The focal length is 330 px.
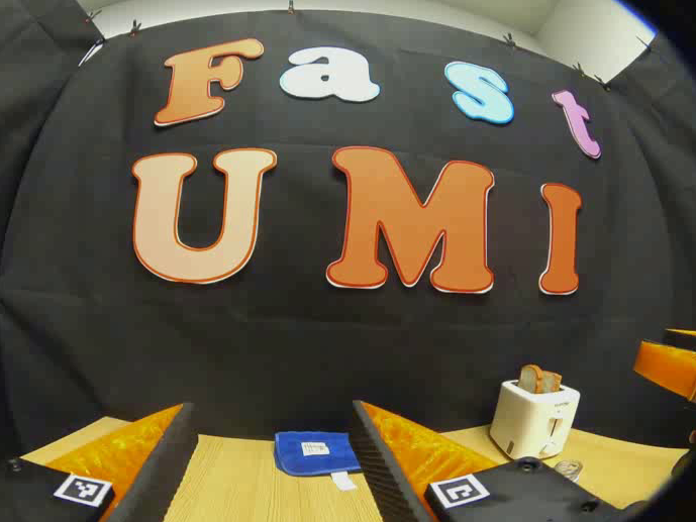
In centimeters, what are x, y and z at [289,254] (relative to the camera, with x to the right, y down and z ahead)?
(-12.0, -1.4, 65.7)

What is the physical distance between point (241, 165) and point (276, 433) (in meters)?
0.690

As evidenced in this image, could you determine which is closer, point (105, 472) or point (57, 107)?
point (105, 472)

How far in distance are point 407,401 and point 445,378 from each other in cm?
10.2

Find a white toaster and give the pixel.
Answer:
[534,417]

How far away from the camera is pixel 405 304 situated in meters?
0.664

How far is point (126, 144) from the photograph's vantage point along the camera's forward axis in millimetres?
593

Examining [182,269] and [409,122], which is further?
[409,122]

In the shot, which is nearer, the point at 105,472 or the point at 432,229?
the point at 105,472

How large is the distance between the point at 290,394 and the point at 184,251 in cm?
41.8

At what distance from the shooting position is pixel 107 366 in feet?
1.769

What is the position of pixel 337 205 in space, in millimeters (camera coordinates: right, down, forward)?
(-19, -135, 685)

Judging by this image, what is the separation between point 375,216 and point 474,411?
0.575 meters

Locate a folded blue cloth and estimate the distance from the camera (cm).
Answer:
[317, 454], 54.6 cm

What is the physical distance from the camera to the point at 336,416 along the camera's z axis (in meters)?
0.651

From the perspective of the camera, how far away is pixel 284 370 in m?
0.637

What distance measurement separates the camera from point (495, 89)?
2.596 feet

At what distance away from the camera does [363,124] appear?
724mm

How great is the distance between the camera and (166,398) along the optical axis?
570mm
